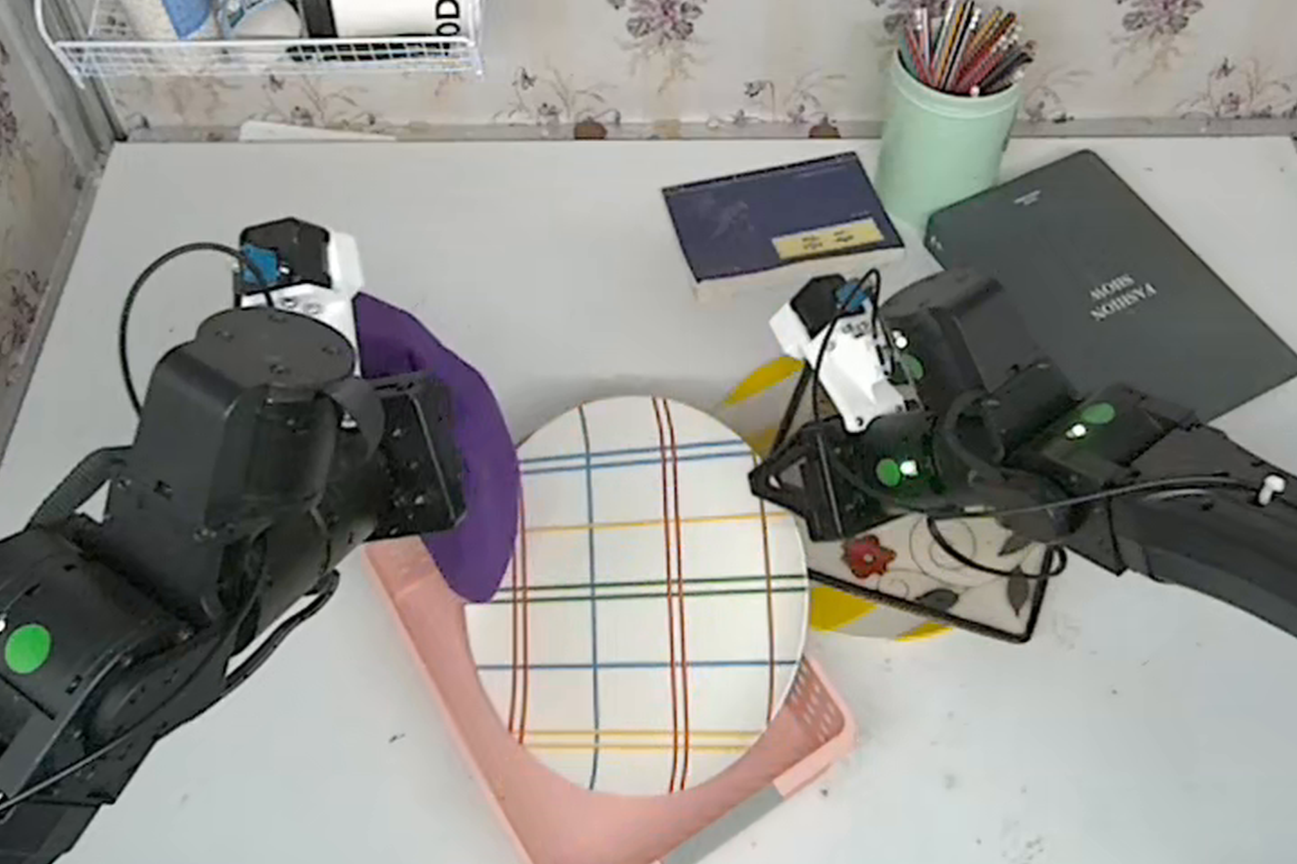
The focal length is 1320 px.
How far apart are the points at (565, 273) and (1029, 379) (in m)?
0.551
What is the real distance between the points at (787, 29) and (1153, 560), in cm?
69.0
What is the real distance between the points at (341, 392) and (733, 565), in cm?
42.9
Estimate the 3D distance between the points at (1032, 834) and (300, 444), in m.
0.591
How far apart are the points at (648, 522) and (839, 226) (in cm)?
37.7
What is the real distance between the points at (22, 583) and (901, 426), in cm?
45.3
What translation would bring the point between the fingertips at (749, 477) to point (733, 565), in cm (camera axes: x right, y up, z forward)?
-1.0, -5.8, 0.7
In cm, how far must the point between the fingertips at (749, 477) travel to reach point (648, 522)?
7.9
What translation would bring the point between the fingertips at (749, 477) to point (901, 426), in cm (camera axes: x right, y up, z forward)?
8.0, 4.5, -9.9
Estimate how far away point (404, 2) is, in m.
0.949
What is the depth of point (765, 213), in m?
1.165
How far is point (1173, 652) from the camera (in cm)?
90.6
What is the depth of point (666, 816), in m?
0.819
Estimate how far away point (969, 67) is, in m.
1.105
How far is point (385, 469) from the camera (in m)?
0.559
